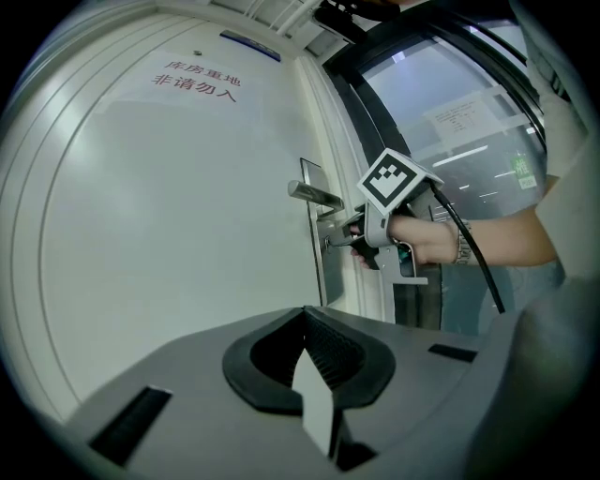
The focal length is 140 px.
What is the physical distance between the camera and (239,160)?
202 mm

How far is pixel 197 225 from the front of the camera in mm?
153

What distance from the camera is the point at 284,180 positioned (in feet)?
0.839

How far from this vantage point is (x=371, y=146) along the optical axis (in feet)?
1.875

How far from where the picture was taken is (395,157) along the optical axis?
0.430 ft

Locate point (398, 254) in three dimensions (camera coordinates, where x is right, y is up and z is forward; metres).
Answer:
(0.116, -0.018, 0.148)

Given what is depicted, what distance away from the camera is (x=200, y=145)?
162mm

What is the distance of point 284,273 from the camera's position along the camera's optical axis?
22.3 cm

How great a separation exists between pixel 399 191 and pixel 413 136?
0.707 metres

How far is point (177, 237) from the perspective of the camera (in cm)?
13.6

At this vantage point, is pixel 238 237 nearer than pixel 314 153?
Yes

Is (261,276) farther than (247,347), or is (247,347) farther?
(261,276)

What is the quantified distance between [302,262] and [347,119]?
0.705m

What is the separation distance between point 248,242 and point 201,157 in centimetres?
14.4

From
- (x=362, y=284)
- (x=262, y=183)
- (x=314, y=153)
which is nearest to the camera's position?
(x=262, y=183)

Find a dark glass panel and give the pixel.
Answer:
(450, 121)

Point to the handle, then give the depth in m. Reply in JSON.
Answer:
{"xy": [314, 194], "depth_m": 0.200}

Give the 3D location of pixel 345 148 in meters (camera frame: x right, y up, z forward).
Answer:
(0.131, 0.271, 0.368)

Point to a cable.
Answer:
(476, 252)

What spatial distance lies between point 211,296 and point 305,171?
289mm
